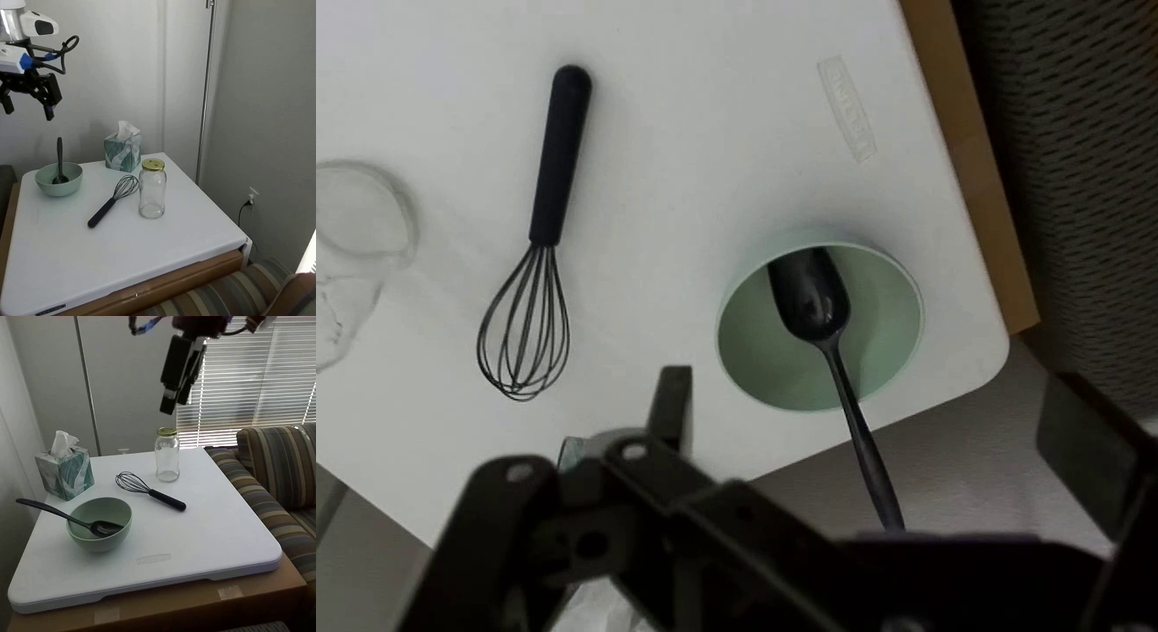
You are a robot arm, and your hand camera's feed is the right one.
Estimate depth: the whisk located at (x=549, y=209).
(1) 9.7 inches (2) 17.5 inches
(2)
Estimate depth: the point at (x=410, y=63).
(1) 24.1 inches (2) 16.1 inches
(2)
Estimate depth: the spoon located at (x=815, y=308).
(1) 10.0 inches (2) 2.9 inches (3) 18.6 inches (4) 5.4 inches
(3)
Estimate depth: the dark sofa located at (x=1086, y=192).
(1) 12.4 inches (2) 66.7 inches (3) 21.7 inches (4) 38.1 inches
(3)
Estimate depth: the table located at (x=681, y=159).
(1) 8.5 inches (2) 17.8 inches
(2)
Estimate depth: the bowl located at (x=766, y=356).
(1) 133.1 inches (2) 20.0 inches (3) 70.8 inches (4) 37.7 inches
(2)
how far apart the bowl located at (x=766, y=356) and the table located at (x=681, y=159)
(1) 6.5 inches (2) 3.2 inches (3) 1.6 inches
(1)
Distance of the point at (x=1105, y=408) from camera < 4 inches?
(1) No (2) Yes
(1)
